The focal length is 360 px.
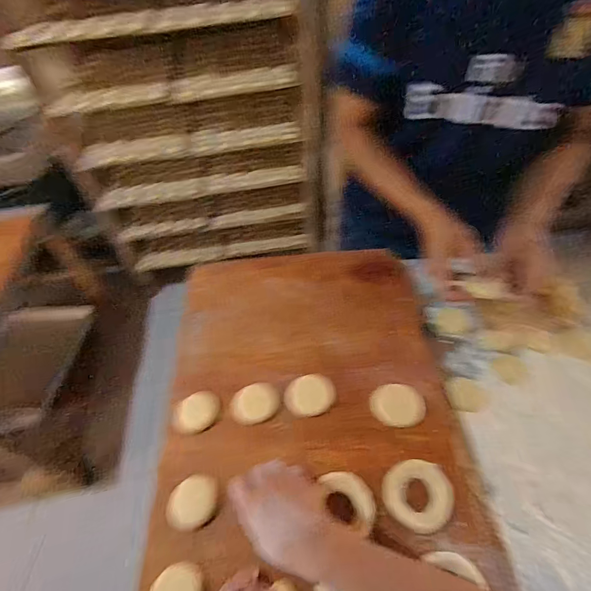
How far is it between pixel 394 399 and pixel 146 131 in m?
1.450

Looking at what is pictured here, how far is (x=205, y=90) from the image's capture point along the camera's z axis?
137.5cm

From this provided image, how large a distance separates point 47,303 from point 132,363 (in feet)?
1.940

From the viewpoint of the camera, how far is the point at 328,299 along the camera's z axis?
694mm

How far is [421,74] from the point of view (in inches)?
25.03

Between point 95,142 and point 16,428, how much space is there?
117.0cm

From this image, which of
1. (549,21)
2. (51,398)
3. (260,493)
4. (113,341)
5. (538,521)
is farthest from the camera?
(113,341)

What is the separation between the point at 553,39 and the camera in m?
0.570

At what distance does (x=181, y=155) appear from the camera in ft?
5.042

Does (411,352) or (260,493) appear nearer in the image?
(260,493)

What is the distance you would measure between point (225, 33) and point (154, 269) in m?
1.082

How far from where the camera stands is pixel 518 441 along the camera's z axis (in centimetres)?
55.1

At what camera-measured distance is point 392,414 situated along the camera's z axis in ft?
1.751

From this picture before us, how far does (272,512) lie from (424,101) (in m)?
0.685

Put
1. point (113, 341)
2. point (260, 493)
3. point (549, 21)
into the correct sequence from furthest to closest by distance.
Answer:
point (113, 341) > point (549, 21) > point (260, 493)

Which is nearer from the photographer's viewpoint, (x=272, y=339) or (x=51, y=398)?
(x=272, y=339)

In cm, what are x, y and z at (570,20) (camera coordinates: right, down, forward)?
(41.6, -41.6, 54.5)

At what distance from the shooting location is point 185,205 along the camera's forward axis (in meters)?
1.731

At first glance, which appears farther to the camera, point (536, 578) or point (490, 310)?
point (490, 310)

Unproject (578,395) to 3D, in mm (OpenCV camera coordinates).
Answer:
(450, 159, 573)

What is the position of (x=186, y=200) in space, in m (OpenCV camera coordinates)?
(-0.521, -0.455, 1.723)

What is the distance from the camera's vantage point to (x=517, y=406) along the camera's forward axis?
575 millimetres

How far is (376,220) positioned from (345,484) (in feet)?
1.761
